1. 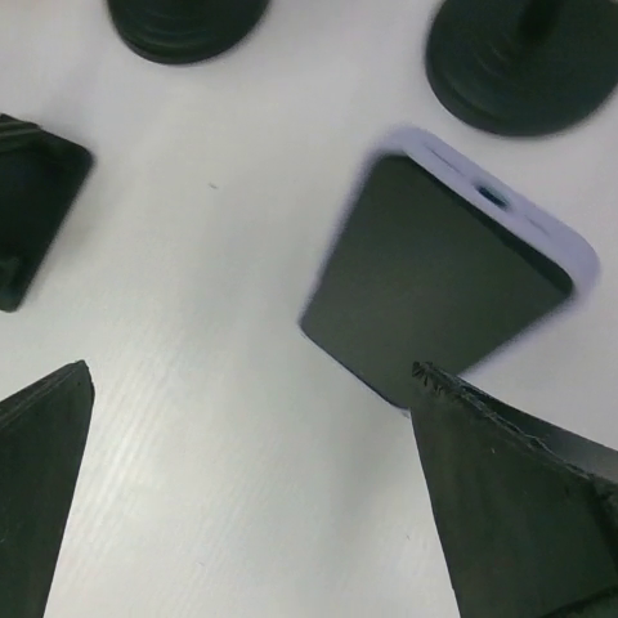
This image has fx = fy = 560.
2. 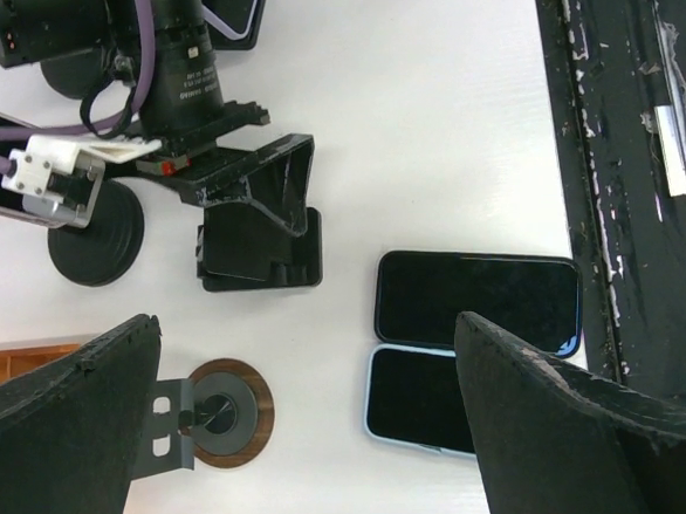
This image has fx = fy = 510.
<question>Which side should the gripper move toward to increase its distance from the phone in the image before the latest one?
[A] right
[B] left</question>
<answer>B</answer>
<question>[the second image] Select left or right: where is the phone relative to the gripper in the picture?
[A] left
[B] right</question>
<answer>B</answer>
